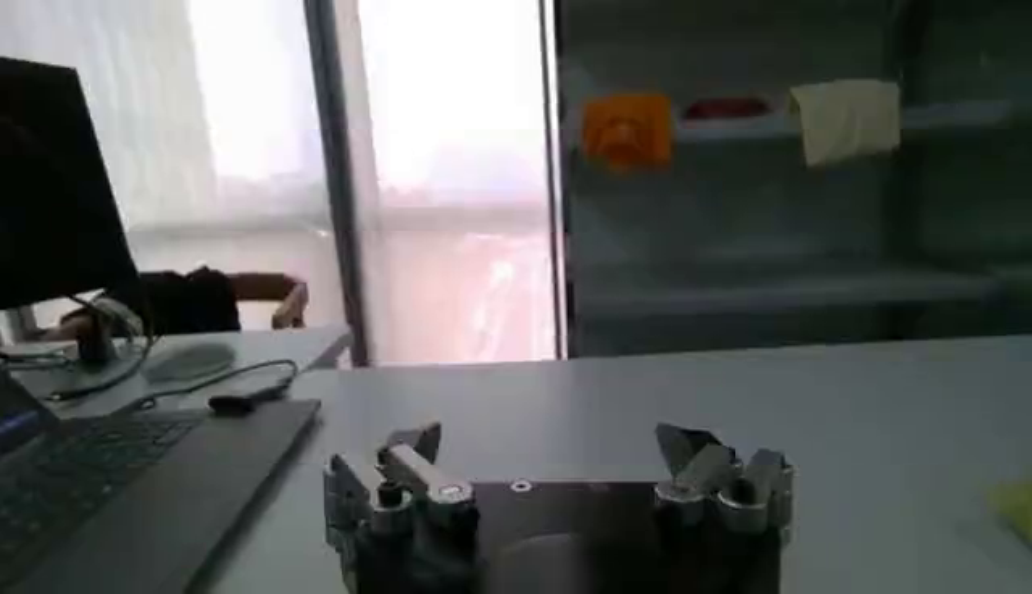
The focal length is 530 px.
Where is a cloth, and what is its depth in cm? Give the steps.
Pixel: (847, 108)
Opposite edges: (802, 126), (899, 110)
Size in the image = sqrt((899 - 802)**2 + (126 - 110)**2) = 98 px
True size ~ 19.6 cm
Depth = focal length * true size / size in the image = 530 * 19.6 / 98 = 106.0 cm
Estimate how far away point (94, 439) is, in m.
0.46
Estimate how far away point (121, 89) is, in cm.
172.4
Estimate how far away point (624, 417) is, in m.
0.47
